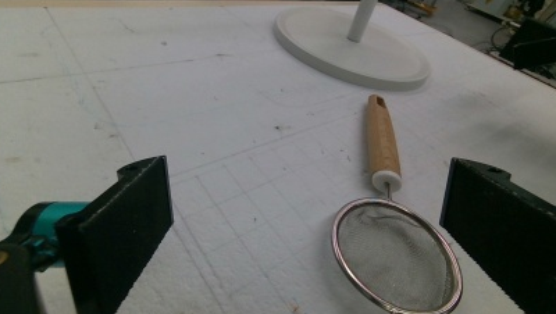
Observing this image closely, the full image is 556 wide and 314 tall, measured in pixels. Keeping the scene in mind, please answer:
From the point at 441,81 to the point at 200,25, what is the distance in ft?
1.018

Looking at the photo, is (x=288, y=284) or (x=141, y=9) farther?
(x=141, y=9)

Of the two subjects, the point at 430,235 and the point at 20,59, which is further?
the point at 20,59

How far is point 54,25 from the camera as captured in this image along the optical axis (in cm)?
27.7

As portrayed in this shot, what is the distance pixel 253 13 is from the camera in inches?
16.47

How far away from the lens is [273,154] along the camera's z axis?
215 millimetres

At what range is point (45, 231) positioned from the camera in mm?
65

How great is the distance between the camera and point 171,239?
15.2 centimetres

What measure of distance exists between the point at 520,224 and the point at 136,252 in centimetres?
9.2

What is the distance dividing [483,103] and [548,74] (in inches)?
115.15

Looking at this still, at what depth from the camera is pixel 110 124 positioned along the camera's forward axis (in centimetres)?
20.1

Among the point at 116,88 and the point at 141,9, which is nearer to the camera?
the point at 116,88

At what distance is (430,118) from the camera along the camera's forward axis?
308 millimetres

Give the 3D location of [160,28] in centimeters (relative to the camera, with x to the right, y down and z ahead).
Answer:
(-12.6, -13.8, 32.0)

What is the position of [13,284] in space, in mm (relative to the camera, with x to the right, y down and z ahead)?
(-42, 20, 48)

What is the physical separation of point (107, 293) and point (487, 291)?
197 mm

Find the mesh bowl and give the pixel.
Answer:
(396, 257)

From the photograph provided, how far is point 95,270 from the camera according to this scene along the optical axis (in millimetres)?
59
